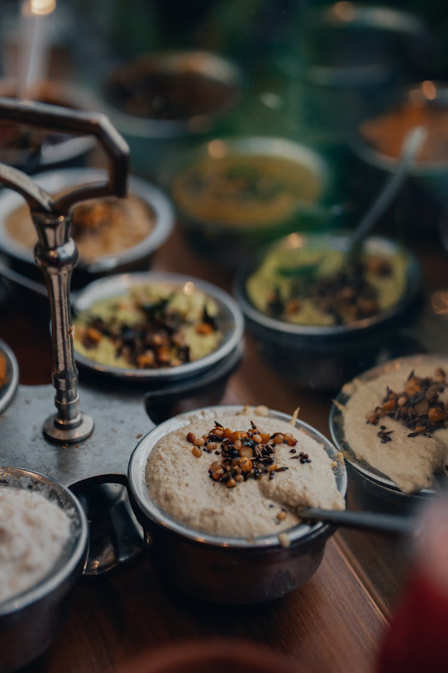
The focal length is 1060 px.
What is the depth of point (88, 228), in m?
0.637
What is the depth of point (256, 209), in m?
0.685
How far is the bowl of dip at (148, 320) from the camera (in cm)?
56.2
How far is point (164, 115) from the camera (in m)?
0.773
